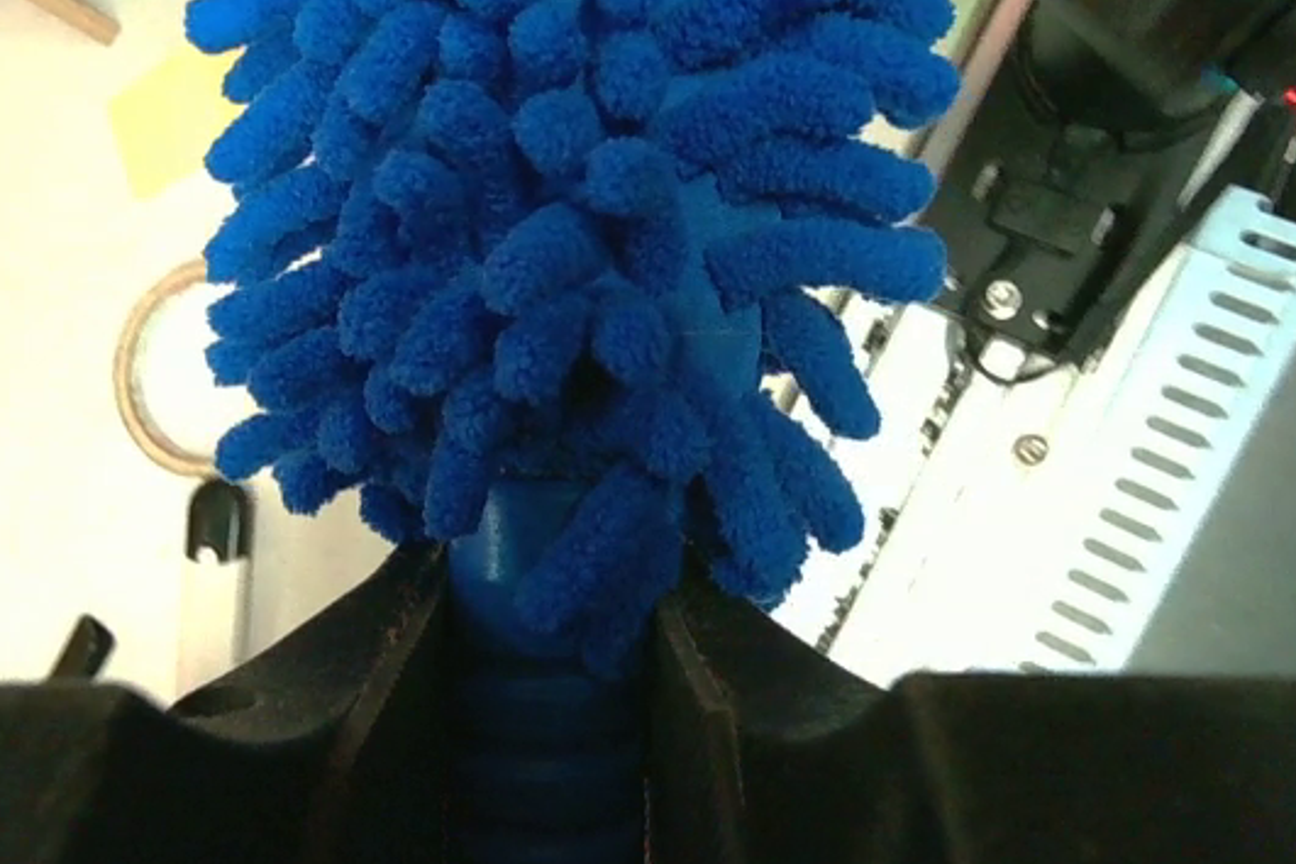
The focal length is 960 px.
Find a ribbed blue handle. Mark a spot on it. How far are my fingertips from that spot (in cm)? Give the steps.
Where the fingertips would meet: at (545, 521), depth ≈ 14.9 cm
Ribbed blue handle: at (547, 738), depth ≈ 10.5 cm
Forward = object depth - fingertip depth = 10.5 - 14.9 = -4.4 cm
Right of the fingertips ≈ 0.1 cm
Down from the fingertips ≈ 1.8 cm
Total distance = √(forward² + right² + down²) = √((-4.4)² + 0.1² + 1.8²) = 4.8 cm
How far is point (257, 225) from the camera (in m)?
0.113
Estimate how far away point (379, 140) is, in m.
0.106
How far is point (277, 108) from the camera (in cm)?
11.0
